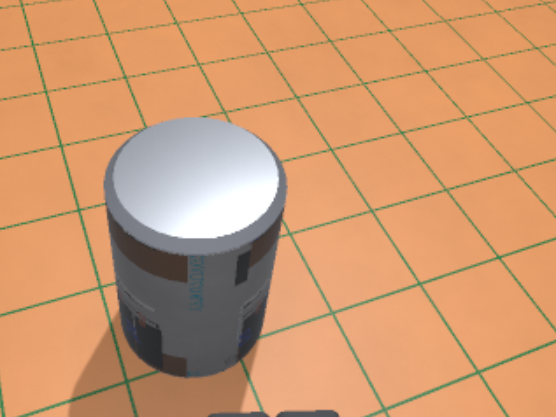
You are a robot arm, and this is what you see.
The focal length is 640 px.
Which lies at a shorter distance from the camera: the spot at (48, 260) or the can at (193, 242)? The can at (193, 242).
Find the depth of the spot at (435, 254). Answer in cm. Roughly 38.3 cm.
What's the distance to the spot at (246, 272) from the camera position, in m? Roughly 0.258 m.
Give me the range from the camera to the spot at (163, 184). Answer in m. Roughly 0.250 m.
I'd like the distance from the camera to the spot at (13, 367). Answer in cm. Roughly 31.1 cm.
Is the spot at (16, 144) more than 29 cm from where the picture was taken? Yes.
